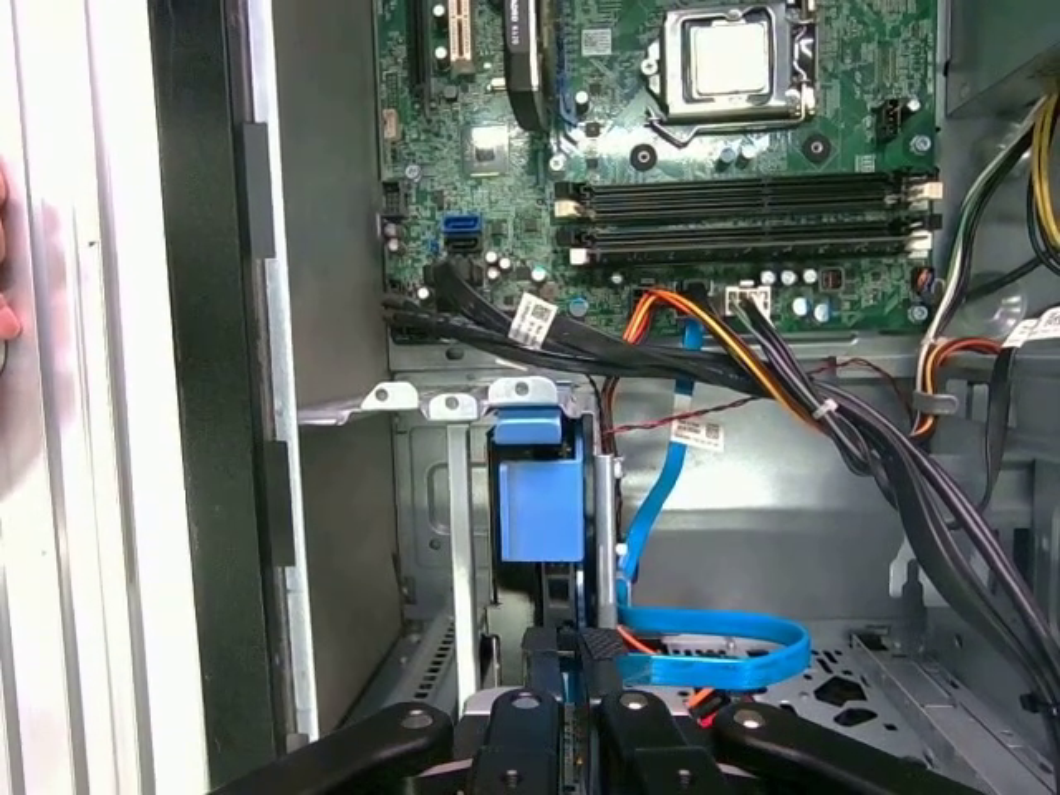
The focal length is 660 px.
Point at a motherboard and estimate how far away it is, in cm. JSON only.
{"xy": [593, 153], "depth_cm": 29.8}
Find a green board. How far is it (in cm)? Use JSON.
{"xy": [873, 42], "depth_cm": 28.4}
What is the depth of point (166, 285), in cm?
15.7
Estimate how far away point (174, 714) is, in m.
0.362
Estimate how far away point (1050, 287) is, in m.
0.287
